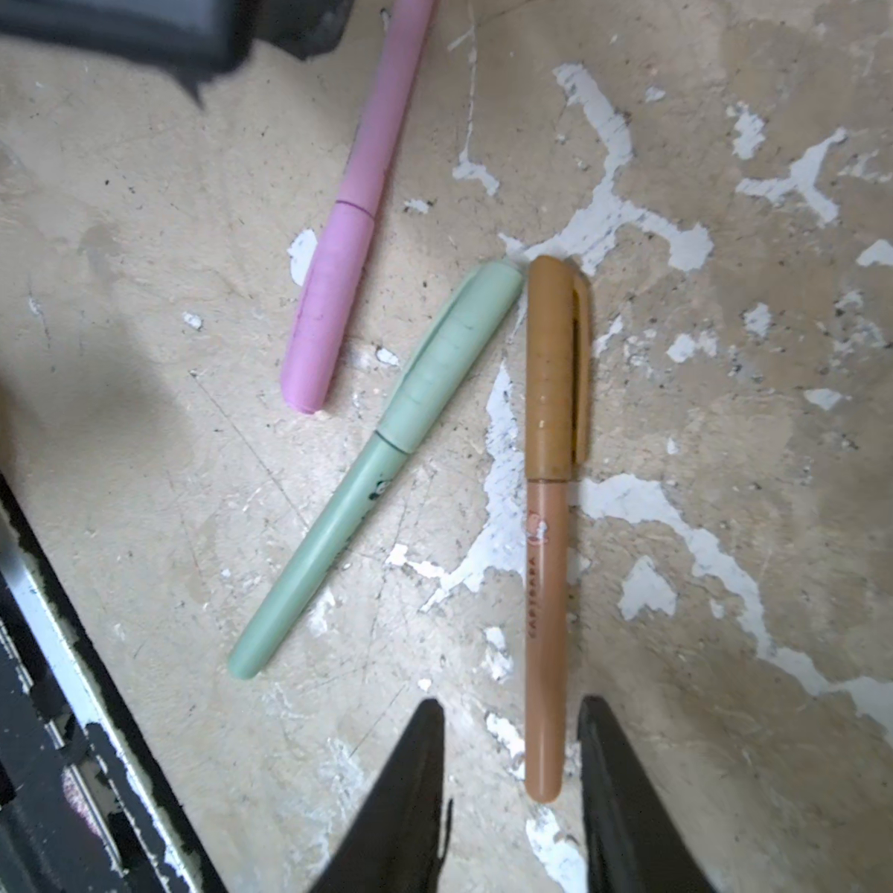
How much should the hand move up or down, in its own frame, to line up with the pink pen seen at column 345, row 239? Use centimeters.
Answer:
Up by 7.3 centimeters
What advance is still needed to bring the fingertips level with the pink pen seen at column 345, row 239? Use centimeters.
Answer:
Around 9.3 centimeters
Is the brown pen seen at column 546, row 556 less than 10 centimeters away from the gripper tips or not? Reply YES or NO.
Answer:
YES
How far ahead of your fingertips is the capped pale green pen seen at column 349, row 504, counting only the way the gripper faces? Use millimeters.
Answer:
Around 57 millimeters
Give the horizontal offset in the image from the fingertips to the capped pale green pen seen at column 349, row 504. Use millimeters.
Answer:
Left by 45 millimeters
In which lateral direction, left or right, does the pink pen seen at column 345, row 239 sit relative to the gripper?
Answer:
Left
